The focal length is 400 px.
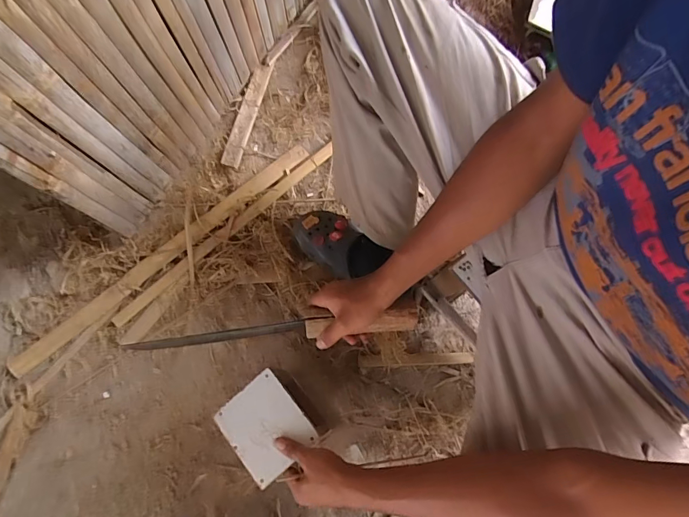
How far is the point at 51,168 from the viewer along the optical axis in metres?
0.552

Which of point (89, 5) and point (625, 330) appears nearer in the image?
point (625, 330)

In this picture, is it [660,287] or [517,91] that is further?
[517,91]

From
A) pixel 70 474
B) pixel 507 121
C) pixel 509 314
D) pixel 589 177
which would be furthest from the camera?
pixel 70 474

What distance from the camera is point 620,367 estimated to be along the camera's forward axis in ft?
1.320

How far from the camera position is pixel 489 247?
1.592ft

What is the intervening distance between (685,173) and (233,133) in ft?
2.436

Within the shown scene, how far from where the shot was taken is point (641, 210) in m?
0.278

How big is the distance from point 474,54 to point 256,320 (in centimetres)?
55.8

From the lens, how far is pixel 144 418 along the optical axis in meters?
0.714

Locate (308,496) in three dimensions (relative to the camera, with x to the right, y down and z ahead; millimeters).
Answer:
(-44, 290, 491)

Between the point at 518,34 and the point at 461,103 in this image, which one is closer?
the point at 461,103

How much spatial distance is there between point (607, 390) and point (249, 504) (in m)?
0.551

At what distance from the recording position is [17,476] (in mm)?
680

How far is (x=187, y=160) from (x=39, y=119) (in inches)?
11.48

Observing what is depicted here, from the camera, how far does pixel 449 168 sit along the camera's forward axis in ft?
1.651

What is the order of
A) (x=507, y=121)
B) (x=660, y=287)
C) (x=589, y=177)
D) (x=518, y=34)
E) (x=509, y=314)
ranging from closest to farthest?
1. (x=660, y=287)
2. (x=589, y=177)
3. (x=507, y=121)
4. (x=509, y=314)
5. (x=518, y=34)

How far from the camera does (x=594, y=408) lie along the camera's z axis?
1.311 feet

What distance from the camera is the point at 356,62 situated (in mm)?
502

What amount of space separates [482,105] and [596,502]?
16.00 inches

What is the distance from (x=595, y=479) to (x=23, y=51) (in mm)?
696

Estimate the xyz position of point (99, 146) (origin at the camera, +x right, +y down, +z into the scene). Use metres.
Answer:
(-0.367, -0.168, 0.604)

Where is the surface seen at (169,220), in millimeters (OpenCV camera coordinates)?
(-338, -74, 779)
